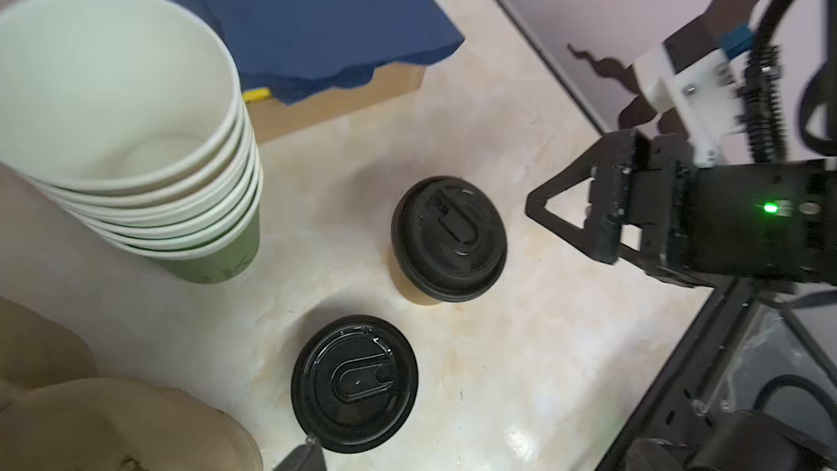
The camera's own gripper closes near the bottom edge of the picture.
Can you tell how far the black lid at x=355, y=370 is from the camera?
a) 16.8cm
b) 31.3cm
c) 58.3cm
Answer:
b
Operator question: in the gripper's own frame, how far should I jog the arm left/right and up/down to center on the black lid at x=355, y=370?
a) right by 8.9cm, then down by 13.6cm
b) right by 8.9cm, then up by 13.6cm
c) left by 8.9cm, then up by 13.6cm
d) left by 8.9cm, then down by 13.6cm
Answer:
d
